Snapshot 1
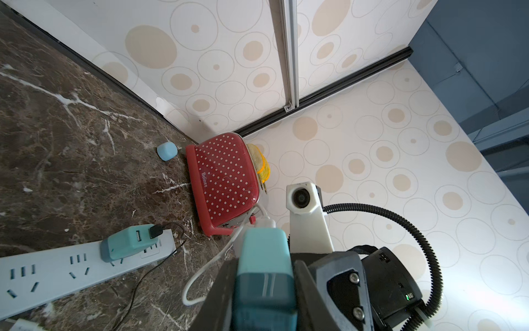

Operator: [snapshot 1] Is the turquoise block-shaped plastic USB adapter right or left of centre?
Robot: left
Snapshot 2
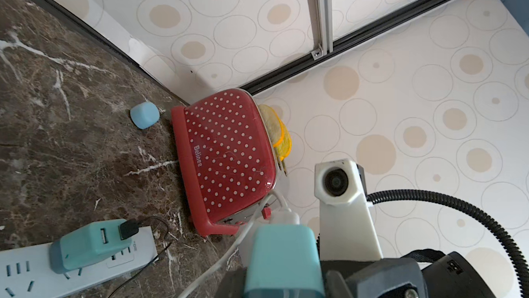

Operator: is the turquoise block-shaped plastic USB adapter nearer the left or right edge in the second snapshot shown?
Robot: left
